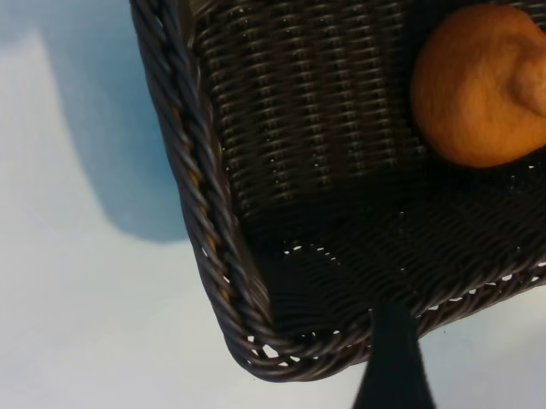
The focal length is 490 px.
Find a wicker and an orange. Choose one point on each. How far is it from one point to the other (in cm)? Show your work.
Wicker: at (324, 216), depth ≈ 28.9 cm
Orange: at (495, 94), depth ≈ 25.9 cm
Offset across the image ≈ 11.2 cm
Depth offset = 28.9 - 25.9 = 3.0 cm
Straight-line distance = √(offset across the image² + depth offset²) = √(11.2² + 3.0²) = 11.6 cm
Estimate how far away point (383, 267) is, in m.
0.251
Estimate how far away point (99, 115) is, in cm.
25.0
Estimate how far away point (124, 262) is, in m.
0.269
